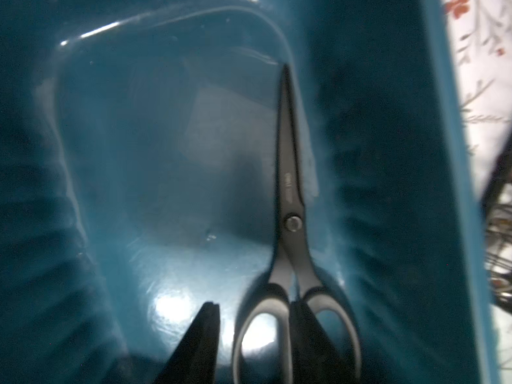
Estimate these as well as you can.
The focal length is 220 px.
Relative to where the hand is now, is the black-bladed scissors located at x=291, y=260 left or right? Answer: The black-bladed scissors located at x=291, y=260? right.
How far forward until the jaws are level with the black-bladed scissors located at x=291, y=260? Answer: 0.026 meters in the pointing direction.
